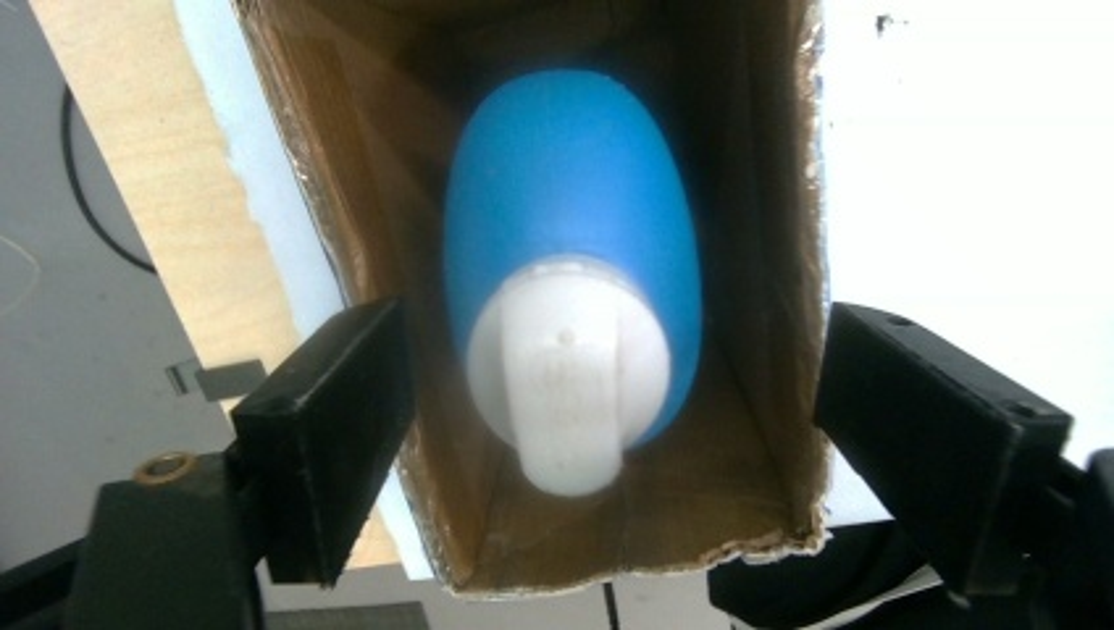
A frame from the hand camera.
Q: Between the blue bottle and the white cap seen at 566,345, which is tinier in actual size?
A: white cap
Q: In the image, is the blue bottle down or up with respect to the white cap seen at 566,345?
A: up
